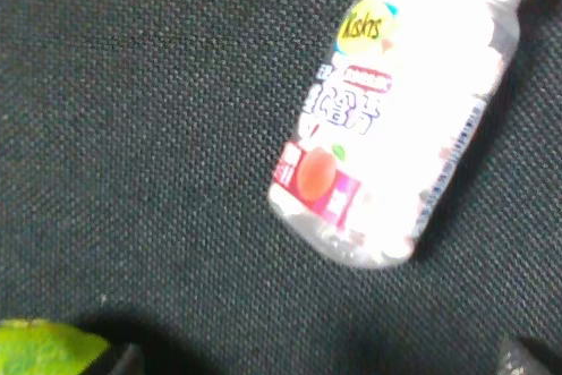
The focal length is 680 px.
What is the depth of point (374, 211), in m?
0.155
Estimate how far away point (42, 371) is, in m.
0.159
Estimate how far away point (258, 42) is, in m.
0.178
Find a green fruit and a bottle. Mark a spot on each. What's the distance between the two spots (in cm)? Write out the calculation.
Green fruit: at (20, 361), depth ≈ 15.9 cm
Bottle: at (424, 49), depth ≈ 14.6 cm
Offset in the image plane ≈ 11.4 cm
Depth offset = 15.9 - 14.6 = 1.3 cm
Straight-line distance = √(offset in the image plane² + depth offset²) = √(11.4² + 1.3²) = 11.5 cm
